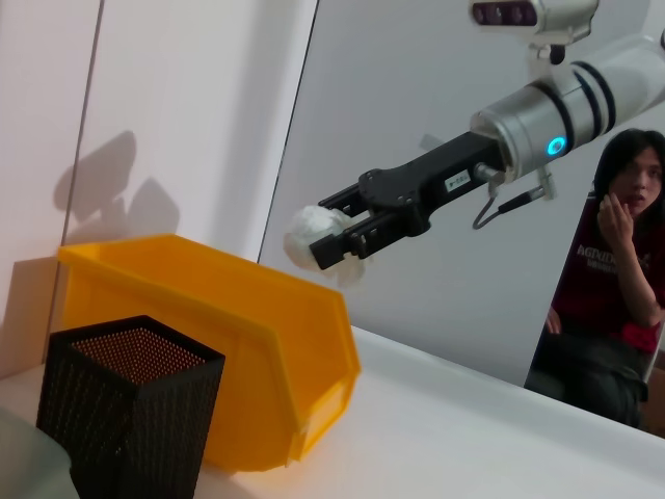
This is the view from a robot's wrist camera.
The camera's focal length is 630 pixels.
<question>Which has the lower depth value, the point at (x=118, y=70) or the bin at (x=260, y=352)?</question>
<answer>bin at (x=260, y=352)</answer>
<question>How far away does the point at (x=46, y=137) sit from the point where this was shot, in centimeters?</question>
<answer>48.1</answer>
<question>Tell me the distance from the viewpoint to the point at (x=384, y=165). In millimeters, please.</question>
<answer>843</answer>
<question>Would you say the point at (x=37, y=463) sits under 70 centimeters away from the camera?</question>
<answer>Yep.</answer>
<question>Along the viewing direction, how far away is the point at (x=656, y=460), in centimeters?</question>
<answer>67.6</answer>
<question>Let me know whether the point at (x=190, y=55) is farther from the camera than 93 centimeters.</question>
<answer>Nope.</answer>
